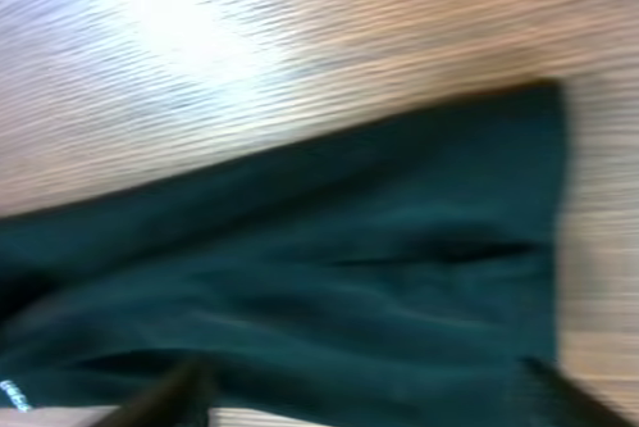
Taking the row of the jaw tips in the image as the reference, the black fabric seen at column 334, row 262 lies above it.
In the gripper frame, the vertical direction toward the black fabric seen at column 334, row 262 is down.
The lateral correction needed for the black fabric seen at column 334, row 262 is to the left.
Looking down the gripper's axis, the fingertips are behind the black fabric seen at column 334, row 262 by 10.3 cm.
